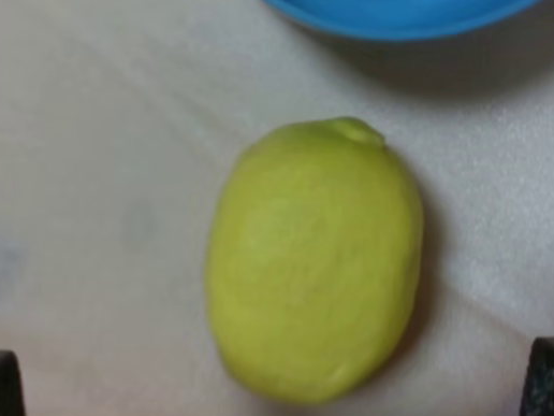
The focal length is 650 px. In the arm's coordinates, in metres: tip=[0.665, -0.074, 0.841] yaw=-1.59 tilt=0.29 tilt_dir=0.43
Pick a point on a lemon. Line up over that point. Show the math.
Lemon: at (314, 258)
Where the gripper would land: (278, 326)
Error right in the picture ≈ 0.008 m
Error up in the picture ≈ 0.017 m
Picture right, in the arm's axes = (cos(yaw), sin(yaw)) = (cos(-1.59), sin(-1.59)) = (-0.019, -1.000)
Picture up, in the arm's axes = (-sin(yaw), cos(yaw)) = (1.000, -0.019)
Move = error right · picture right + error up · picture up = 0.008 · (-0.019, -1.000) + 0.017 · (1.000, -0.019) = (0.017, -0.008) m
Goal = tip + move = (0.665, -0.074) + (0.017, -0.008) = (0.682, -0.082) m
Length of the move = √(0.017² + (-0.008)²) = 0.019 m
Lined up before the move (within 0.02 m)? 0.019 < 0.02, so yes
